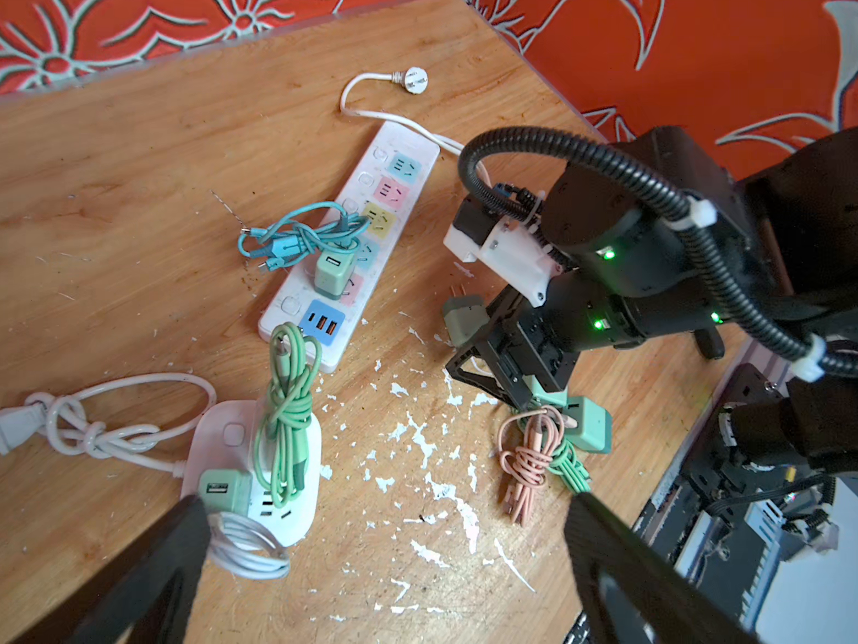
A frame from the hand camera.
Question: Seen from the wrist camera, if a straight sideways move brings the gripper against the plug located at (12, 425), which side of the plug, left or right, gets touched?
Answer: Right

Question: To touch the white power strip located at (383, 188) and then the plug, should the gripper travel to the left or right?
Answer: Left

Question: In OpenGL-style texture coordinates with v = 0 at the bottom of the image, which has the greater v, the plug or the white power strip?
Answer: The white power strip

